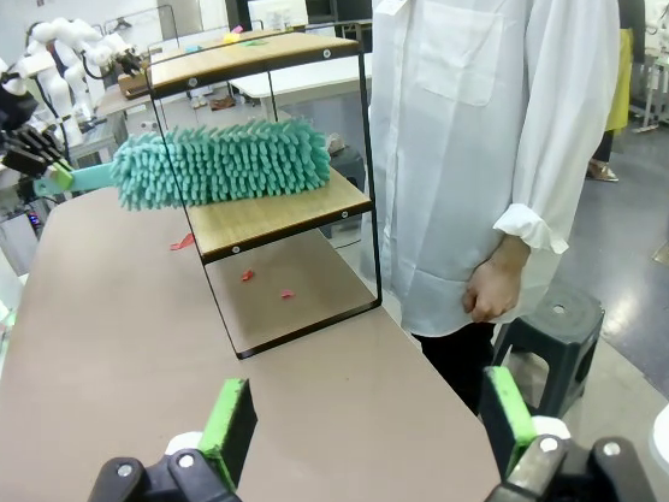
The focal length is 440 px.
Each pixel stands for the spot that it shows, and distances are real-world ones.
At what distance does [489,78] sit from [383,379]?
405mm

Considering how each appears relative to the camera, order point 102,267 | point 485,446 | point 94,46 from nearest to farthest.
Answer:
point 485,446
point 102,267
point 94,46

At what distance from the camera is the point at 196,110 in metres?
5.274

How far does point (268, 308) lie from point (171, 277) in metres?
0.207

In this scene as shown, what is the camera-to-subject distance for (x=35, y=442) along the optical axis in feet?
1.396

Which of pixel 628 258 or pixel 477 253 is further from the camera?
pixel 628 258

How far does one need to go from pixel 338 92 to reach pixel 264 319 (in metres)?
1.483

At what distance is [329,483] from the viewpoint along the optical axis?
0.378m

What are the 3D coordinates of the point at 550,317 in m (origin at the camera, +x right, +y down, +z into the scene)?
(0.609, 0.186, 1.110)

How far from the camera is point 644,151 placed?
2.874m

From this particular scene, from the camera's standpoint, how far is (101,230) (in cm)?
87.5

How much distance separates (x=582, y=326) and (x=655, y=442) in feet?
2.632

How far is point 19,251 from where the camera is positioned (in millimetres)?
2087

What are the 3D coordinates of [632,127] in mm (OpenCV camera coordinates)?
(2819, -1200, 3323)

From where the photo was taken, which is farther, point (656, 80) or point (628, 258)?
point (656, 80)

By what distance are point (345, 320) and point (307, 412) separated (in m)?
0.150

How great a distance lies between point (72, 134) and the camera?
2.036 metres

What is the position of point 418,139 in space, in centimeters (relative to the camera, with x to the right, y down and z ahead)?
(12.5, -16.8, 62.8)

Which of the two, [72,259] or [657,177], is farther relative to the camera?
[657,177]

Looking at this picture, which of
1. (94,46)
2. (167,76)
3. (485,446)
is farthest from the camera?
(94,46)

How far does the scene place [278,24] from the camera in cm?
503.5

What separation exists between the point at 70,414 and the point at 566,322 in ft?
3.838

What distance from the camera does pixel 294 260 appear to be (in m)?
0.699
